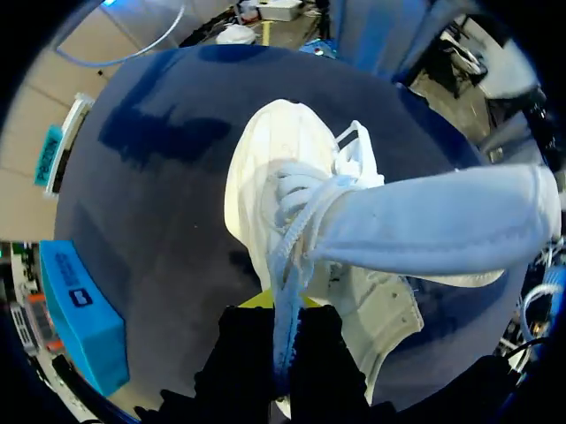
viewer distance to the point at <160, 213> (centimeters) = 25
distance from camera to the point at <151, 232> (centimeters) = 25
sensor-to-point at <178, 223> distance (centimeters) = 24
